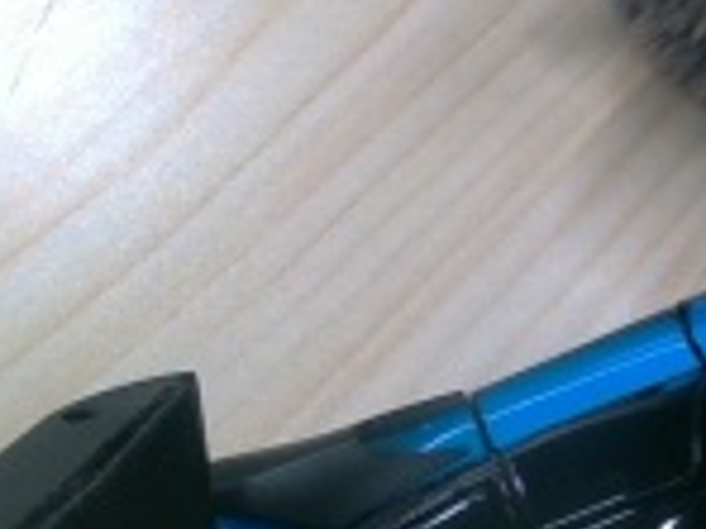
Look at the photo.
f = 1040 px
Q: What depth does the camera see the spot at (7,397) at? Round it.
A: Depth: 6 inches.
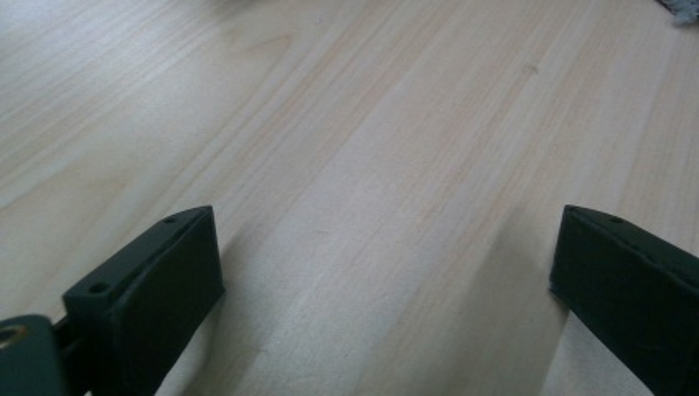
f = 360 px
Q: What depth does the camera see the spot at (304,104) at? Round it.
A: Depth: 5 inches.
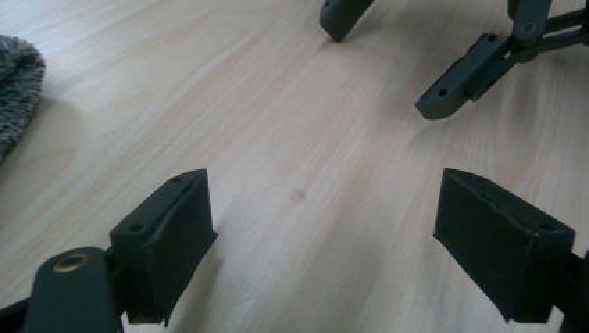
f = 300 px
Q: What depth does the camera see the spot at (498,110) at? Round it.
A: Depth: 7 inches.
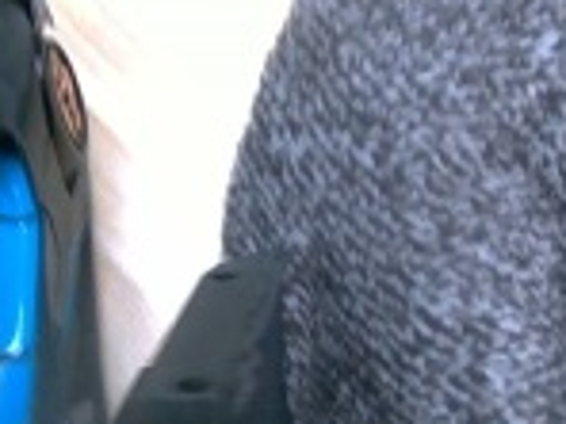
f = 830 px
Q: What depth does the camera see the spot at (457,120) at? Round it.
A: Depth: 4 inches.
